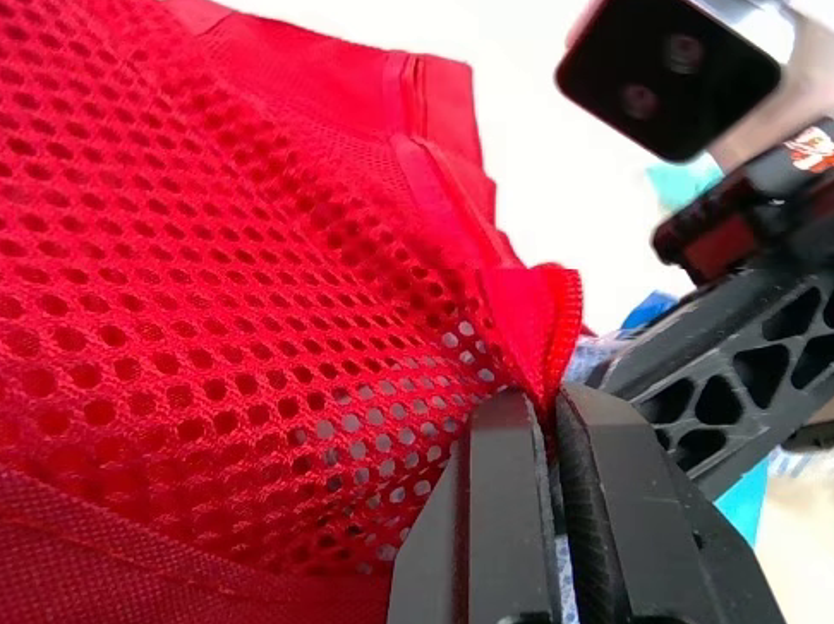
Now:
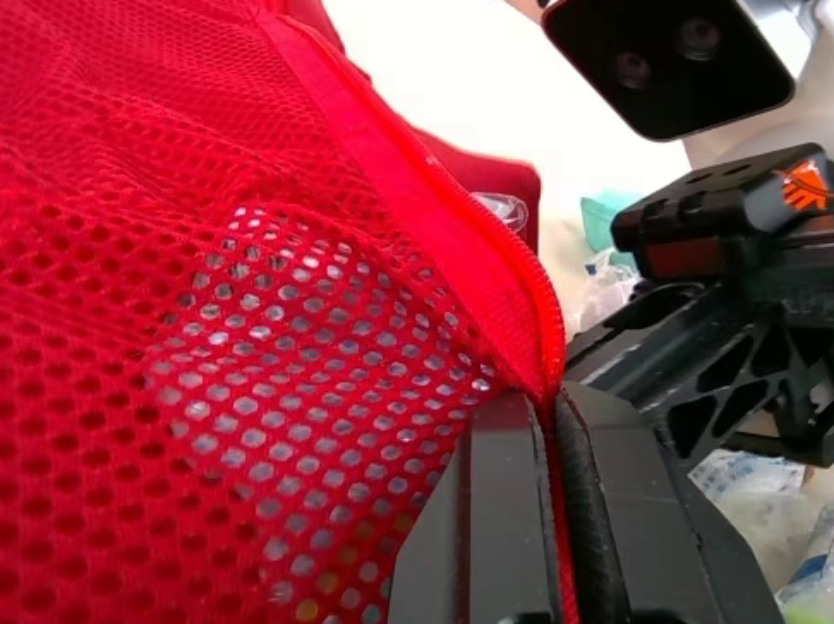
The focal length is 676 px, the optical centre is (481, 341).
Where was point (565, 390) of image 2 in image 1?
on the gripper
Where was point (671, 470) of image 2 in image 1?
on the gripper
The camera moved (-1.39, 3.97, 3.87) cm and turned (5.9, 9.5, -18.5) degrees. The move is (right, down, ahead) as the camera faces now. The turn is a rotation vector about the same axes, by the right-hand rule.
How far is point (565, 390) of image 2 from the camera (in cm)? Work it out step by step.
Same point in image 1: it moves with the camera, so can't triangulate
Depth ≈ 9.2 cm
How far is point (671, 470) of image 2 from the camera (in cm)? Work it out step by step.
Same point in image 1: it moves with the camera, so can't triangulate
Depth ≈ 7.0 cm
